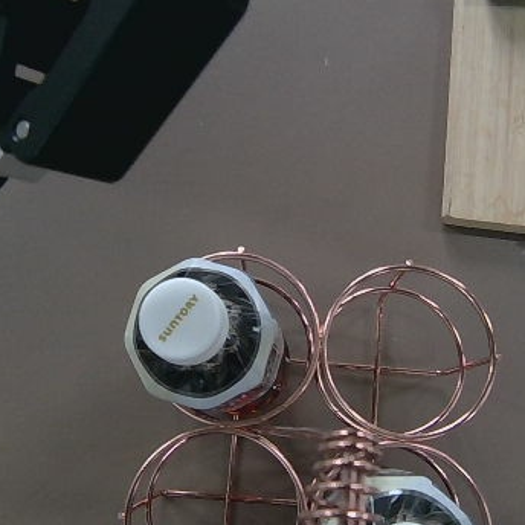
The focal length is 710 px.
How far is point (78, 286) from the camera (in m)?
0.47
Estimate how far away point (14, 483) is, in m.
0.44
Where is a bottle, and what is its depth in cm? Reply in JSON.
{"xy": [205, 345], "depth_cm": 25.0}
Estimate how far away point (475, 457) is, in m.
0.45
